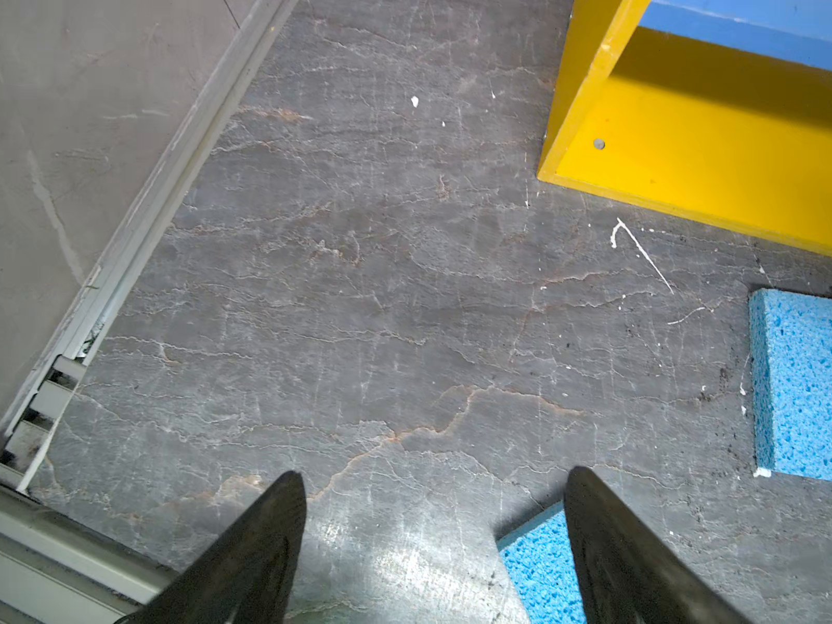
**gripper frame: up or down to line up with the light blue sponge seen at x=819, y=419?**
down

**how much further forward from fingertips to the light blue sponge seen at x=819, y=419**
4.5in

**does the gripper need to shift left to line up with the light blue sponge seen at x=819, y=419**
no

